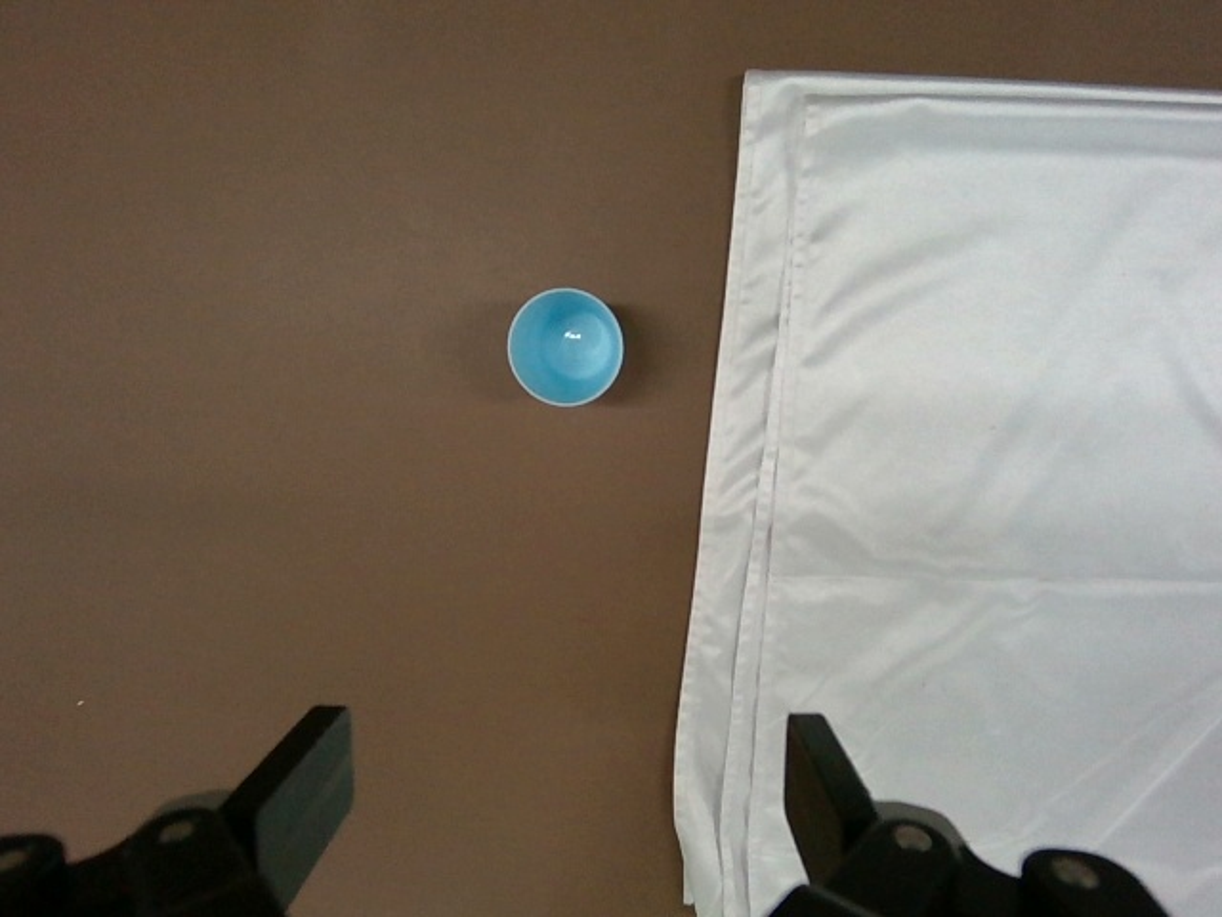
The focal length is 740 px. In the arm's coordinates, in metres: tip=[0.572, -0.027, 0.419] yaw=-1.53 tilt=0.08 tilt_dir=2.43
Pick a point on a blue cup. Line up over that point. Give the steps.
Blue cup: at (568, 348)
Where the gripper would land: (633, 468)
Gap right in the image ≈ -0.048 m
Gap up in the image ≈ 0.094 m
Image right, in the arm's axes = (cos(yaw), sin(yaw)) = (cos(-1.53), sin(-1.53)) = (0.041, -0.999)
Image up, in the arm's axes = (-sin(yaw), cos(yaw)) = (0.999, 0.041)
Move = gap right · image right + gap up · image up = -0.048 · (0.041, -0.999) + 0.094 · (0.999, 0.041) = (0.092, 0.052) m
Target = tip + move = (0.572, -0.027) + (0.092, 0.052) = (0.664, 0.025) m
Length of the move = √(0.092² + 0.052²) = 0.106 m
Lined up before moving (within 0.02 m)? 0.106 ≥ 0.02, so no
